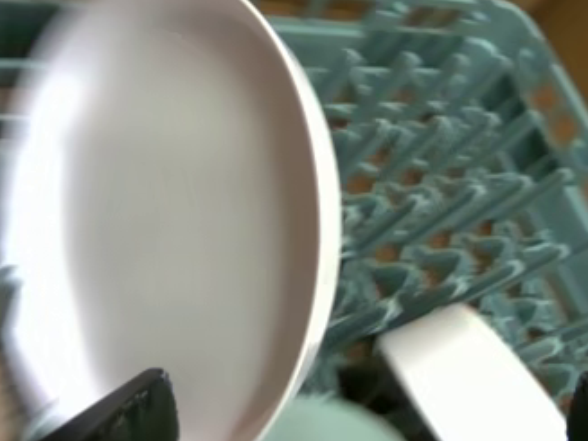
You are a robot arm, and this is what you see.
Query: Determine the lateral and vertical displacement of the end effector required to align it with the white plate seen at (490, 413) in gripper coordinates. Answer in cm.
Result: Right 5.2 centimetres, then down 12.4 centimetres
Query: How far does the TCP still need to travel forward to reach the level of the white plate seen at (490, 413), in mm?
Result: 120 millimetres
